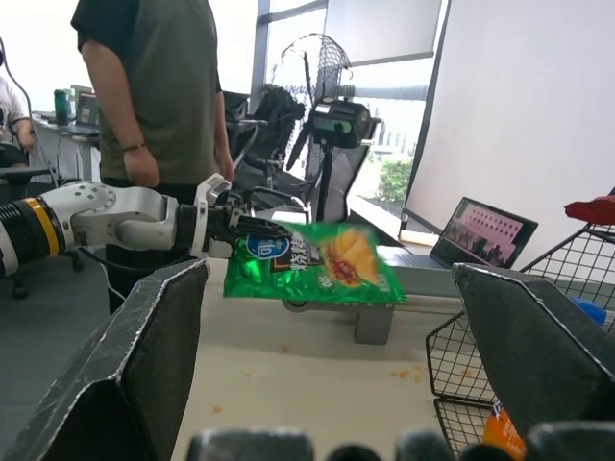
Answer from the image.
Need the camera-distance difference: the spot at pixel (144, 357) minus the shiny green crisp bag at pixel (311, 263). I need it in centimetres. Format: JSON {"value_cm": -39}
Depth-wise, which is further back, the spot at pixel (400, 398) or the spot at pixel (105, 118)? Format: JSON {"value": "spot at pixel (105, 118)"}
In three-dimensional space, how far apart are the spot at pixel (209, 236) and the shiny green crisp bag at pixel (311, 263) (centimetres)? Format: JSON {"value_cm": 12}
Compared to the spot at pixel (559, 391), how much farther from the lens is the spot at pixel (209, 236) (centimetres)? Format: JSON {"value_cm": 36}
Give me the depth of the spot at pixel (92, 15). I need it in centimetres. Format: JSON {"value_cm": 87}
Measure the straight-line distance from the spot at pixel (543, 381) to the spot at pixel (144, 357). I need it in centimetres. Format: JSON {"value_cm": 7}
